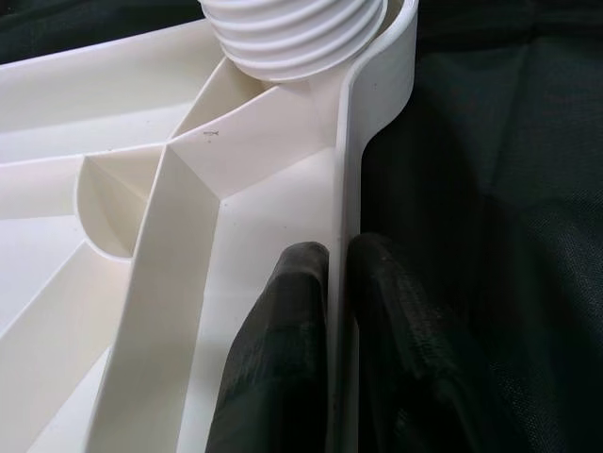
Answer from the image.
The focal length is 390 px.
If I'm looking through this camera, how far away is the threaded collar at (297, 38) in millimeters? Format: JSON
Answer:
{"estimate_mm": 100}
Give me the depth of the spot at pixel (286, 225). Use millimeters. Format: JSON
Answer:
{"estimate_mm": 145}
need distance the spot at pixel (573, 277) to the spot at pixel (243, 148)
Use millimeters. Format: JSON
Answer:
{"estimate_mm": 111}
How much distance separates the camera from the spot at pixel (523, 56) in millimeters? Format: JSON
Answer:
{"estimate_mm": 136}
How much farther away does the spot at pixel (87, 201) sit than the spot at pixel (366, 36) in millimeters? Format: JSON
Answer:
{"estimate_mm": 47}
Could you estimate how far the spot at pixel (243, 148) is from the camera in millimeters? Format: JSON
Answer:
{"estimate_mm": 144}
